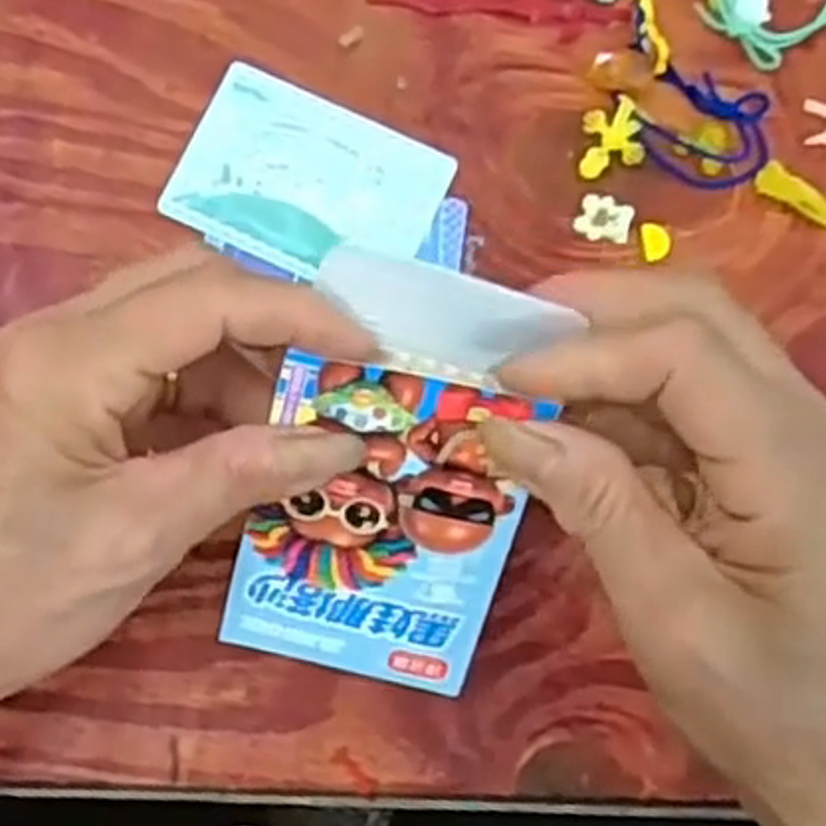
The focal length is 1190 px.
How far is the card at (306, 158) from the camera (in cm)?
41.0
